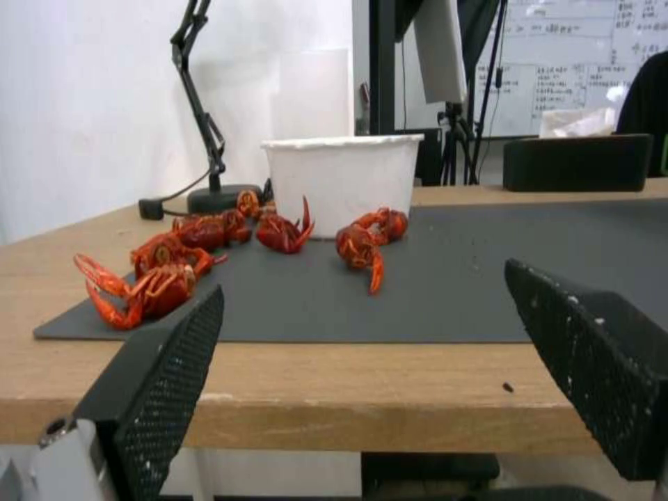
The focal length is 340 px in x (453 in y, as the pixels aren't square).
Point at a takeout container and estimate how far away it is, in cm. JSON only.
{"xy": [351, 176], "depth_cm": 38.8}
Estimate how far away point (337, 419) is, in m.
0.17
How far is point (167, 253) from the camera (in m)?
0.31
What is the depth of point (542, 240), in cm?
38.6
